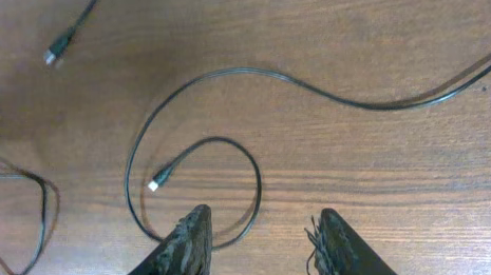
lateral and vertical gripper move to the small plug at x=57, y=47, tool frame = left by 24.7 cm and down by 4.0 cm
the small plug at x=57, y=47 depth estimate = 39.7 cm
